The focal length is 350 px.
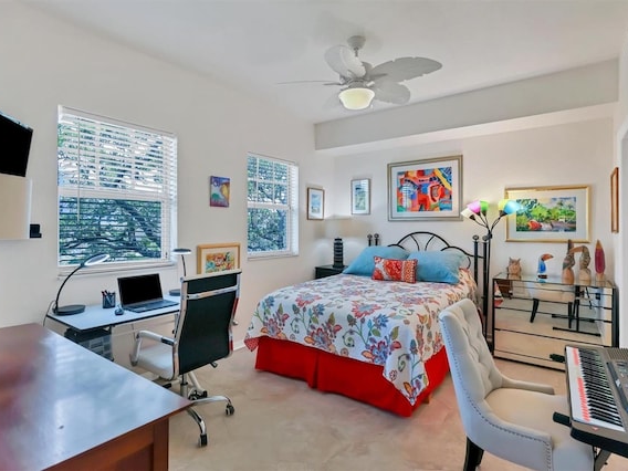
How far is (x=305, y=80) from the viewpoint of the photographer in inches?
138

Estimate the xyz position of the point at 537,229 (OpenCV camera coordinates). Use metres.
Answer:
(2.44, -0.07, 3.77)

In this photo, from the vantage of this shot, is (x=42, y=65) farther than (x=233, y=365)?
No

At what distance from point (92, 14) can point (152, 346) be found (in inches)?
96.2

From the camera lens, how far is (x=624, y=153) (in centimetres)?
258

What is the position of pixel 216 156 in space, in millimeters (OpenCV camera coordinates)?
(-1005, -816, 3647)

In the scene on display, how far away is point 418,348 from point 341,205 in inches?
125

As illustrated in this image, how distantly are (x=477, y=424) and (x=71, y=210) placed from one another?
2.98m

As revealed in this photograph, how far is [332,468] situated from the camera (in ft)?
6.35

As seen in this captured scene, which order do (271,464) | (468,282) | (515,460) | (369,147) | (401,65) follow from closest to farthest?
(515,460) < (271,464) < (401,65) < (468,282) < (369,147)

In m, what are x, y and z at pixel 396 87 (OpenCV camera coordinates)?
(0.64, -1.15, 2.71)

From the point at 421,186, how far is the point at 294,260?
6.31 ft

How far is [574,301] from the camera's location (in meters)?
3.36

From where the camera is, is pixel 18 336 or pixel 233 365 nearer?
pixel 18 336

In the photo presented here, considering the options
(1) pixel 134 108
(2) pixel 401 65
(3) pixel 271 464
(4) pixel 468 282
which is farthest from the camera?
(4) pixel 468 282

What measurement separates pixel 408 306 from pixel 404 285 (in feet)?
2.81

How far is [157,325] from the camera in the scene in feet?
10.3

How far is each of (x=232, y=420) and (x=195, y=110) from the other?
276 centimetres

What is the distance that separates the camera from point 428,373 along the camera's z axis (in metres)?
2.60

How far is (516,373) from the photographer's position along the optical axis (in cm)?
316

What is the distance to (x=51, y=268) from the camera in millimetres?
2538

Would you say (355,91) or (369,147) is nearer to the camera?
(355,91)

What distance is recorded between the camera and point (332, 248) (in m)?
5.32
